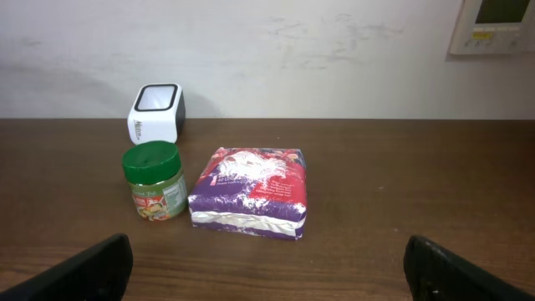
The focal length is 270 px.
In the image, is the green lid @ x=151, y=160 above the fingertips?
yes
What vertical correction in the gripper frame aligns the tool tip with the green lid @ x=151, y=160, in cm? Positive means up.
-6.9
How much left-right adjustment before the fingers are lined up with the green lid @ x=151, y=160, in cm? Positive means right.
-13.2
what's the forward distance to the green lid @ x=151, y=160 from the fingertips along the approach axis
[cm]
20.5
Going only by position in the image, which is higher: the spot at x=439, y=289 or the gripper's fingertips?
the gripper's fingertips
